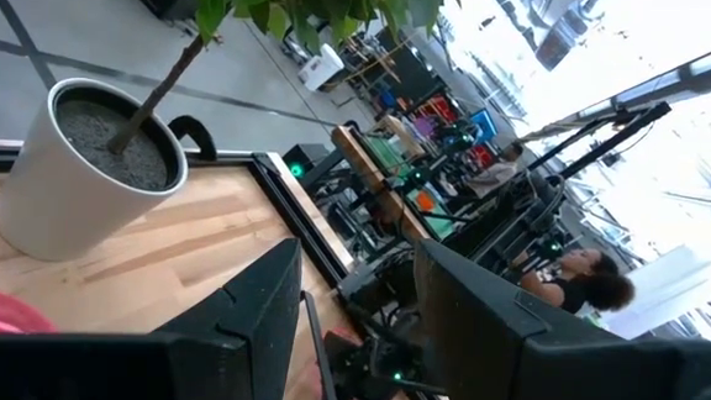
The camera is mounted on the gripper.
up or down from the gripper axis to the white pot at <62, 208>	Down.
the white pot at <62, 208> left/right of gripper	Left.
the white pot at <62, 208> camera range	33.2 cm.
